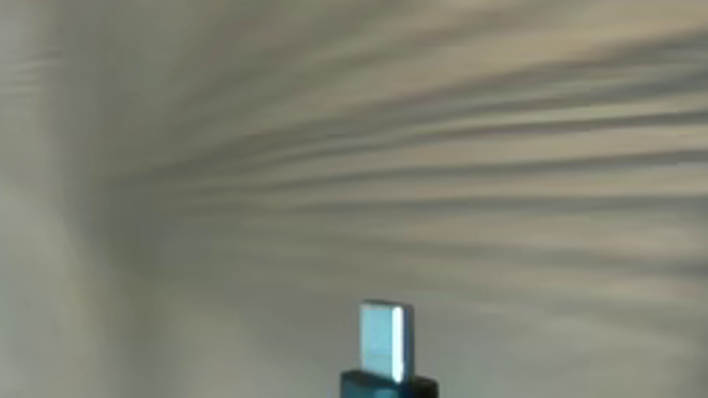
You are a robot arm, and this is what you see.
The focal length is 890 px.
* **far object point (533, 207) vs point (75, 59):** Point (75, 59)
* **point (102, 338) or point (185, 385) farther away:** Point (102, 338)
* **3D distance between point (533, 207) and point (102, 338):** 38 cm
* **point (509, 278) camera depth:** 16 cm
